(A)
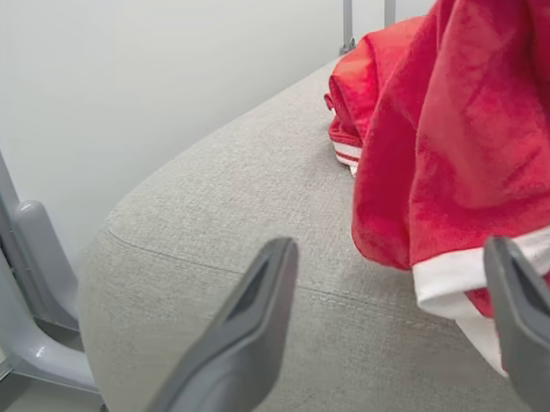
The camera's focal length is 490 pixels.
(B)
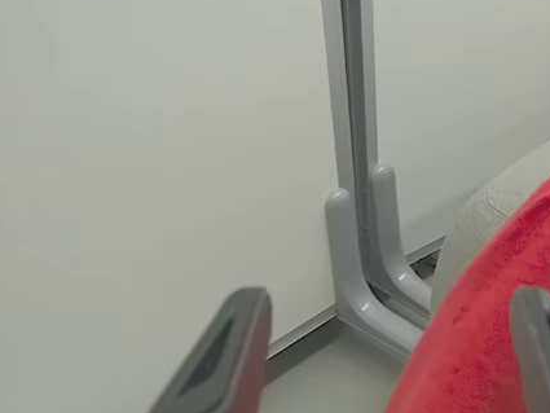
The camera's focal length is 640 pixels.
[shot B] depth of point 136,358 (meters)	0.667
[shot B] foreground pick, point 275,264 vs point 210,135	point 210,135
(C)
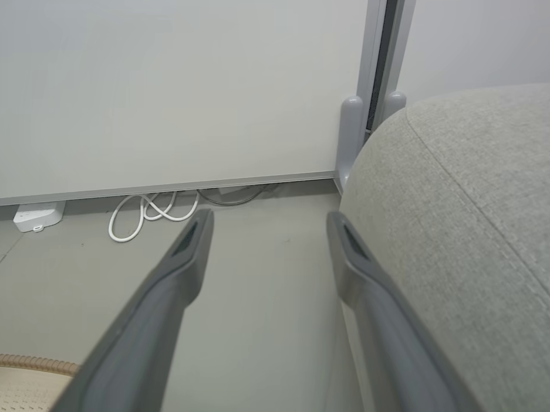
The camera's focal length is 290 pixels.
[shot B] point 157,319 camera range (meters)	0.667
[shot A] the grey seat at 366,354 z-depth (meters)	0.301
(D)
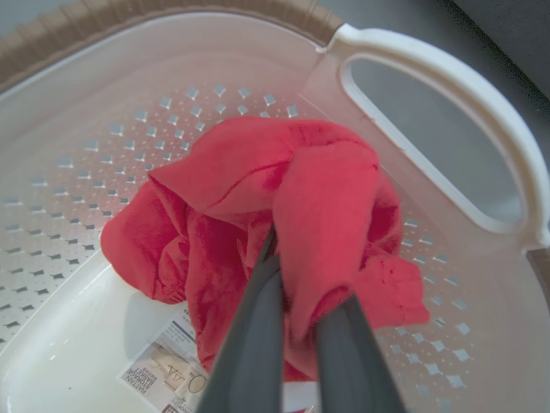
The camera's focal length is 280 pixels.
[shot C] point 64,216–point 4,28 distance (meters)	0.408
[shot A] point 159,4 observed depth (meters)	0.803
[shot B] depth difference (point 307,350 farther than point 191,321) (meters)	0.191
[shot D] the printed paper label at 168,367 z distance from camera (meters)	0.208
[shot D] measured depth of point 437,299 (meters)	0.143
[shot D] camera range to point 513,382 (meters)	0.101
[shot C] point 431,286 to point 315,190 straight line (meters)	0.551
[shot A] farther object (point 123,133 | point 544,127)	point 123,133
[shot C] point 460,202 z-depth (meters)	0.165
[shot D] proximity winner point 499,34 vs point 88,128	point 88,128
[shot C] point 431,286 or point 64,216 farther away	point 64,216
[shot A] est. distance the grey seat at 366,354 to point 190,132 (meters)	0.684
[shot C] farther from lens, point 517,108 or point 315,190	point 315,190
